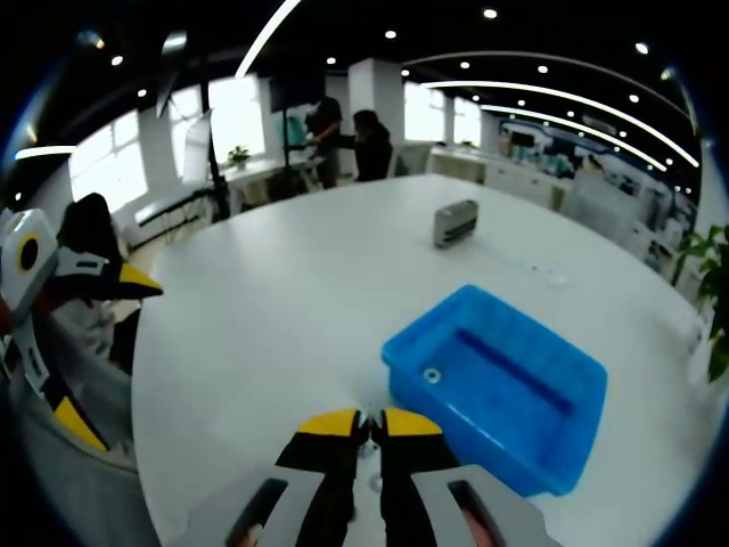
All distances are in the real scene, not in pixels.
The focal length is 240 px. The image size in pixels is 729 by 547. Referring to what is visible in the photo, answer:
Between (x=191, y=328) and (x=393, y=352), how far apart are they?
0.263 m

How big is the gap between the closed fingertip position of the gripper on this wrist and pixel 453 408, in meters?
0.048

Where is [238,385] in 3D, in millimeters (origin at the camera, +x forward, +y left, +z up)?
(194, 123, -90)

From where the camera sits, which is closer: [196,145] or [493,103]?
[196,145]

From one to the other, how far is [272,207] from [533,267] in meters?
0.679

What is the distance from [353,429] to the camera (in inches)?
3.18

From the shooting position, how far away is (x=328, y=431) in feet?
0.256

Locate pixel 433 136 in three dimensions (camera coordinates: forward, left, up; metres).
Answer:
(4.432, -1.467, 3.444)

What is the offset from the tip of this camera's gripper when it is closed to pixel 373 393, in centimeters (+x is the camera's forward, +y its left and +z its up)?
(6.7, -0.1, -2.6)

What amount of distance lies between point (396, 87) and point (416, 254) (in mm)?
4009

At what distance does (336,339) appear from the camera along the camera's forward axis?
0.244m

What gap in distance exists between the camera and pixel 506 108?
12.298ft

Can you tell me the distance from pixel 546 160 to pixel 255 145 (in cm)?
531.4

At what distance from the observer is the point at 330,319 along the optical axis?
26.7 cm

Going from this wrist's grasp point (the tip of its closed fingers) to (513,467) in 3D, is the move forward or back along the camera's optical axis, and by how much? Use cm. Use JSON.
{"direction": "back", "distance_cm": 2.7}

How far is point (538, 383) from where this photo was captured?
0.575ft

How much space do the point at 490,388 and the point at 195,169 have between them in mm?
911

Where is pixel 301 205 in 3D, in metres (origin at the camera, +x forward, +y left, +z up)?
(0.641, 0.189, 0.243)

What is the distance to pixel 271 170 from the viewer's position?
1.670 meters

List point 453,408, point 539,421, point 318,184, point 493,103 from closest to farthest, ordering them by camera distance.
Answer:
point 453,408 → point 539,421 → point 318,184 → point 493,103

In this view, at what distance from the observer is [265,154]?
10.695 feet

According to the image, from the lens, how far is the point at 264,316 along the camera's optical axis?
10.75 inches

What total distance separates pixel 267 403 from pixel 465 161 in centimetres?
344.4

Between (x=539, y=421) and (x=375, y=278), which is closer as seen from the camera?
(x=539, y=421)

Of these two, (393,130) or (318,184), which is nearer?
(318,184)

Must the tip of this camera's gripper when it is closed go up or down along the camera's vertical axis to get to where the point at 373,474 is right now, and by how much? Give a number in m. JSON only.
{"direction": "down", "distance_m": 0.069}

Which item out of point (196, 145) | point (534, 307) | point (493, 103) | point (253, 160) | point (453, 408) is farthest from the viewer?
point (493, 103)
